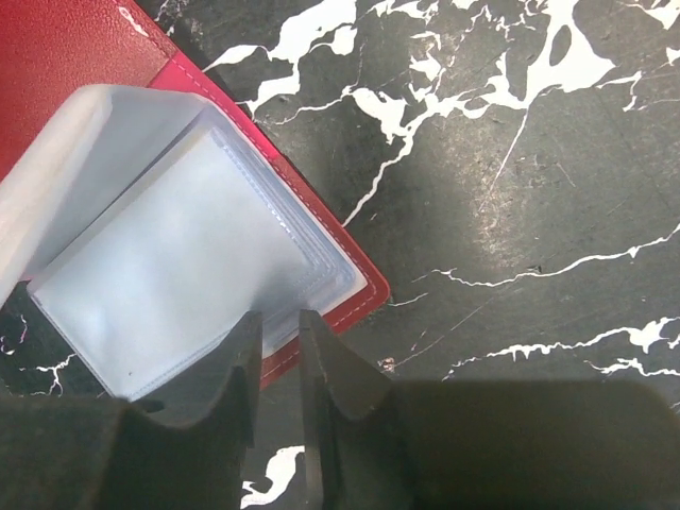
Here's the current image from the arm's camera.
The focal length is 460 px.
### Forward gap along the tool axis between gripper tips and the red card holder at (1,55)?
approximately 7.1 centimeters

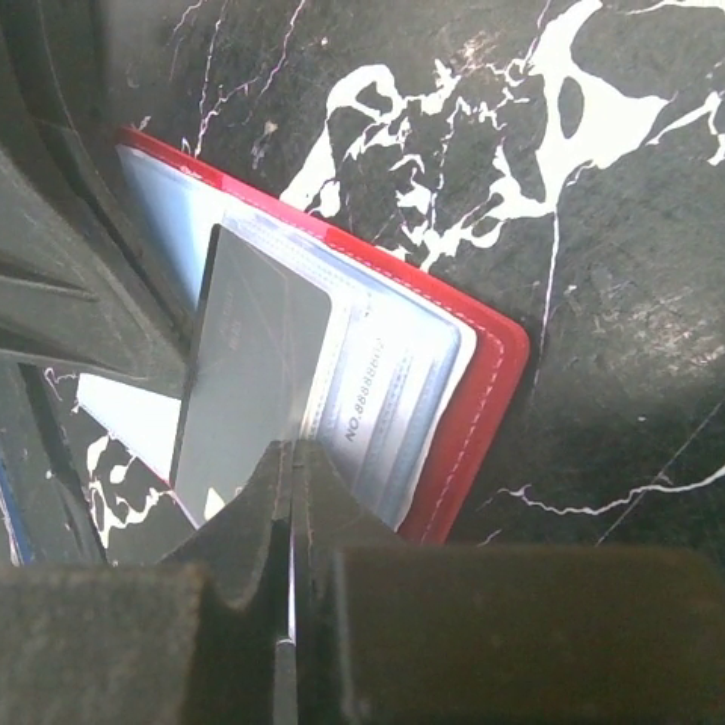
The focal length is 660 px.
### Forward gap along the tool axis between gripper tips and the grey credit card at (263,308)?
approximately 3.3 centimeters

